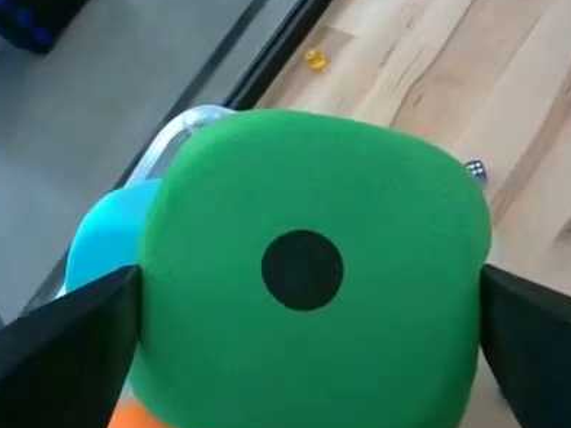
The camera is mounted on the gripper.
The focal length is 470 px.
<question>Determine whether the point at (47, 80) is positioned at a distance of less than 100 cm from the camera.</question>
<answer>nope</answer>
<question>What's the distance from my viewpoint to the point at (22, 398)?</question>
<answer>Seen from the camera, the point at (22, 398) lies at a depth of 6.1 cm.</answer>
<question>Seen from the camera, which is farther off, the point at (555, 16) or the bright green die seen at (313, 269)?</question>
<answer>For the point at (555, 16) versus the bright green die seen at (313, 269), the deeper object is the point at (555, 16).</answer>
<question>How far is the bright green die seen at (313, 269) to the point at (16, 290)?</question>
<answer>Going straight from the bright green die seen at (313, 269) to the point at (16, 290) covers 203.2 cm.</answer>
